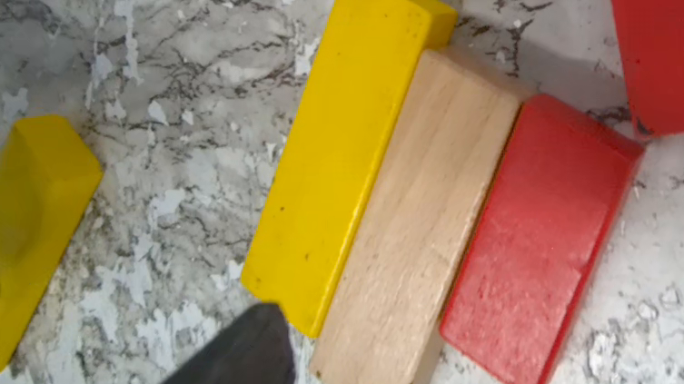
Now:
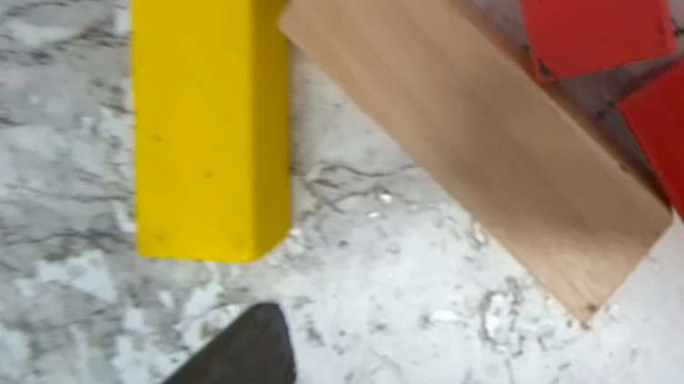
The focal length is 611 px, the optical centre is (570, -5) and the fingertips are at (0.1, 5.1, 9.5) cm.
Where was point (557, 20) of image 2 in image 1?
[654, 82]
